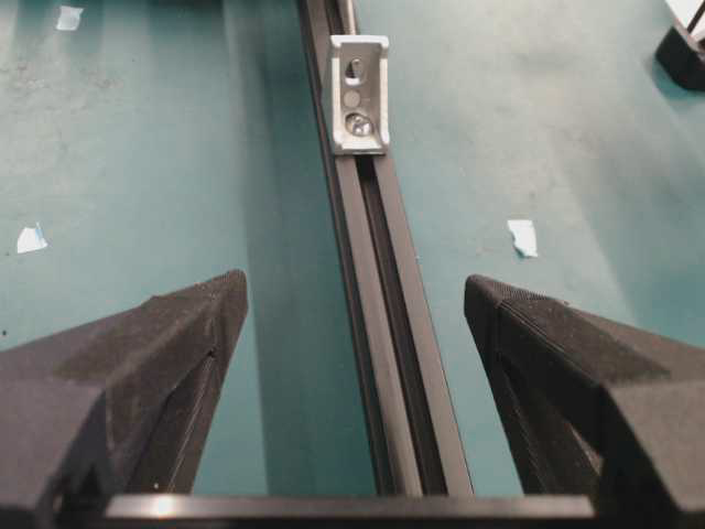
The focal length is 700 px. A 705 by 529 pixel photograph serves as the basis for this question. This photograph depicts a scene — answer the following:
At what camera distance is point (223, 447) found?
20.4cm

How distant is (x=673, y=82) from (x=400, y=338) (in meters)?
0.244

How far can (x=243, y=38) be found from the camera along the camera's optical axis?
1.051 feet

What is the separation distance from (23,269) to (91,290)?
0.95 inches

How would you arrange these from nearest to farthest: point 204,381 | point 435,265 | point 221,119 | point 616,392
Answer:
point 616,392
point 204,381
point 435,265
point 221,119

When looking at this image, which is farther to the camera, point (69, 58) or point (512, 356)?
point (69, 58)

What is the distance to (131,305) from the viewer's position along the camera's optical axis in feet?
0.749

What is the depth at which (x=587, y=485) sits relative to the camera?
0.116m

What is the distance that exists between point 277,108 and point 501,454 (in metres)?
0.166

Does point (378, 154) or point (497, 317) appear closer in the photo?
point (497, 317)

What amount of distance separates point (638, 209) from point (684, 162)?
45 mm

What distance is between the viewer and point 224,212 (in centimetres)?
25.8

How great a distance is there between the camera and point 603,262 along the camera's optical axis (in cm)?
27.1

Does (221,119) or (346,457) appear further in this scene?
(221,119)

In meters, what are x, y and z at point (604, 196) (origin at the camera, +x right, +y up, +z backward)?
(0.110, 0.027, -0.294)

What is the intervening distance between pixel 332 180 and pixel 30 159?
0.378 feet

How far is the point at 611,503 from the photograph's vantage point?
3.49 inches

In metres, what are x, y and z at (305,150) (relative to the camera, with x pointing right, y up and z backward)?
(-0.015, 0.044, -0.283)

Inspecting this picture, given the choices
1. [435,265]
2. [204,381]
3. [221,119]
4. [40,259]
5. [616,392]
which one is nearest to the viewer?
[616,392]

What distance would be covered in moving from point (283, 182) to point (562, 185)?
11.8cm

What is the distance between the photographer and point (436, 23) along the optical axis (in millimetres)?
355

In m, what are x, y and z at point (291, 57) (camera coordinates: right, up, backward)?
(-0.023, 0.091, -0.316)

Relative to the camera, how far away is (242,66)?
1.013ft
